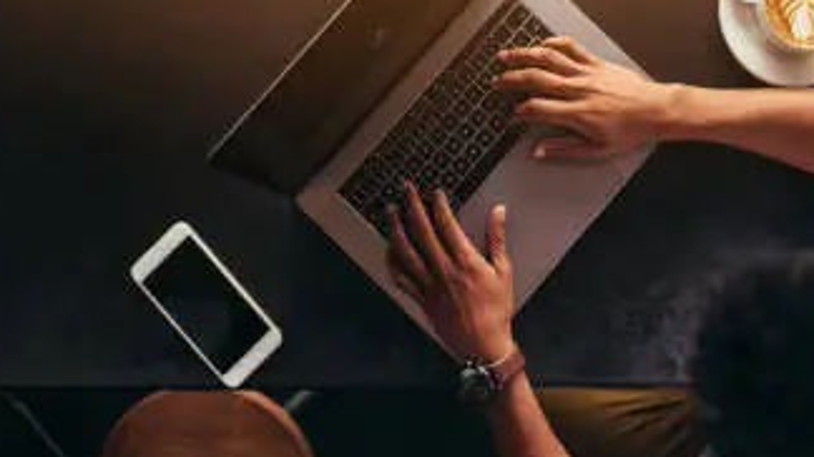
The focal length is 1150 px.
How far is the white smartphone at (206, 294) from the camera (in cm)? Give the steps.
Edge pixels: (151, 244), (260, 368)
Actual span across the line of sight ~ 17.0 cm
Span in pixels = sqrt((260 - 151)**2 + (368 - 244)**2) = 165 px
Distance from the camera = focal length * actual span / span in pixels = 1150 * 17.0 / 165 = 118.5 cm
